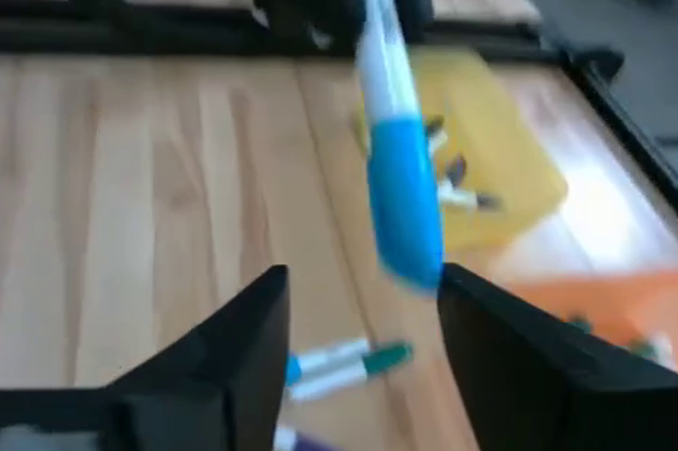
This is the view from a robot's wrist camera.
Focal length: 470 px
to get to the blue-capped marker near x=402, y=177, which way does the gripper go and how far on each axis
0.5 centimeters to the right, 2.8 centimeters up and 0.2 centimeters back to reach the blue-capped marker near x=402, y=177.

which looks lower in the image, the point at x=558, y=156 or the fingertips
The fingertips are lower in the image.

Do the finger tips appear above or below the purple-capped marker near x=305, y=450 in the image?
The finger tips appear above the purple-capped marker near x=305, y=450 in the image.

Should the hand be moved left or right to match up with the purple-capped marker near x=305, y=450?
Left, I think.

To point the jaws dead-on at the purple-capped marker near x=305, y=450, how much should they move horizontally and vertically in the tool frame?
The alignment correction needed for the purple-capped marker near x=305, y=450 in the gripper's frame is 2.2 centimeters to the left and 16.6 centimeters down.

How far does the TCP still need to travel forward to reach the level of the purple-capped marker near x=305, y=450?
The purple-capped marker near x=305, y=450: 10.6 centimeters.

